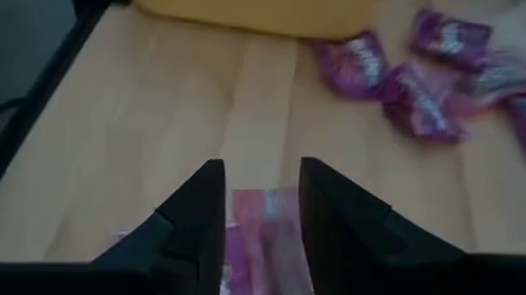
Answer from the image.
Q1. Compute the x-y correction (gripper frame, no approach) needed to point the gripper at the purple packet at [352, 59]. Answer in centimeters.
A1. Right: 11.2 centimeters, then down: 3.5 centimeters.

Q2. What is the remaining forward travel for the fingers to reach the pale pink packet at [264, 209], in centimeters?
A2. About 14.5 centimeters.

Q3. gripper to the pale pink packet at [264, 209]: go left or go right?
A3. Right.

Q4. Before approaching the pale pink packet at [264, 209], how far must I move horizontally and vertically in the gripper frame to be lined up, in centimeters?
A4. Right: 2.4 centimeters, then down: 11.2 centimeters.

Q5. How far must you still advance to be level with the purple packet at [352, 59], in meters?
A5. About 0.261 meters.

